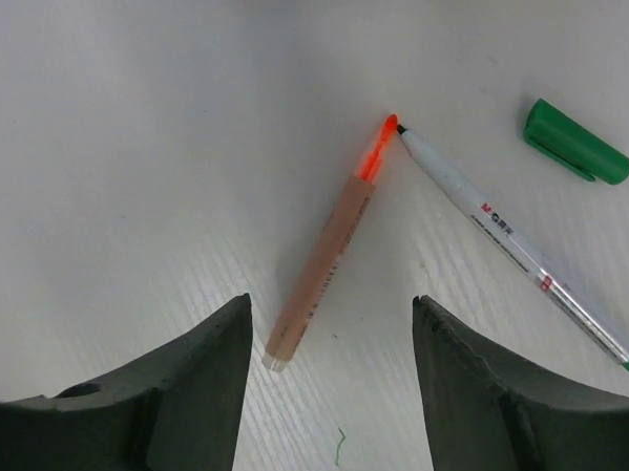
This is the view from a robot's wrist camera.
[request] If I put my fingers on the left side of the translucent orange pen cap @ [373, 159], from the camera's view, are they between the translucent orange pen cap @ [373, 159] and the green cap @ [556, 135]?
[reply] no
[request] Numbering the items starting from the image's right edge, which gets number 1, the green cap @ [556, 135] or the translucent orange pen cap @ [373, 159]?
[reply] the green cap
